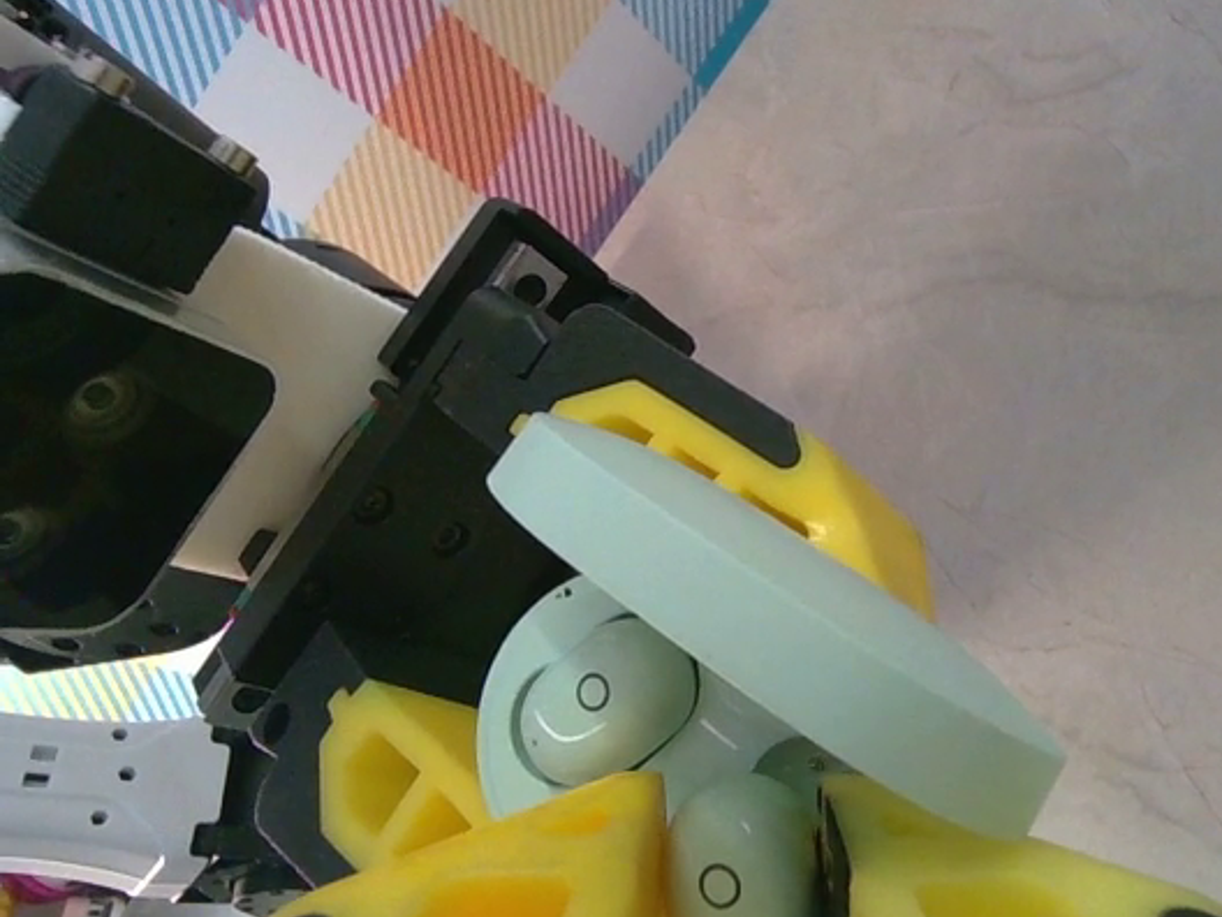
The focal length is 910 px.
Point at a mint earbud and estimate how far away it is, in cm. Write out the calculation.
Pixel: (737, 911)
Endpoints: (670, 888), (815, 888)
Size in pixels = 815 − 670 = 145 px
Real size ≈ 1.3 cm
Distance from the camera = focal length × real size ÷ size in pixels = 910 × 1.3 ÷ 145 = 8.2 cm
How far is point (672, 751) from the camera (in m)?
0.102
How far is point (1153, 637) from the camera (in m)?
0.317
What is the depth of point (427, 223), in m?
0.656
